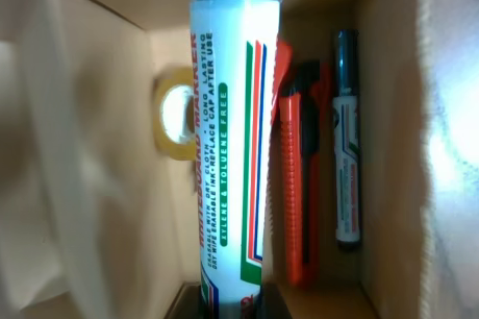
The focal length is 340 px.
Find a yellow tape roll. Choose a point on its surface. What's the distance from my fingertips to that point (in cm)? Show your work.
Where the fingertips would meet: pixel (218, 303), depth ≈ 9.5 cm
Yellow tape roll: pixel (174, 91), depth ≈ 21.5 cm
Forward = object depth - fingertip depth = 21.5 - 9.5 = 12.0 cm
Right of the fingertips ≈ -2.9 cm
Down from the fingertips ≈ -9.2 cm
Total distance = √(forward² + right² + down²) = √(12.0² + (-2.9)² + (-9.2)²) = 15.4 cm
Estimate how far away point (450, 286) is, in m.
0.24
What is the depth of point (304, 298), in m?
0.22
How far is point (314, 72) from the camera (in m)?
0.21
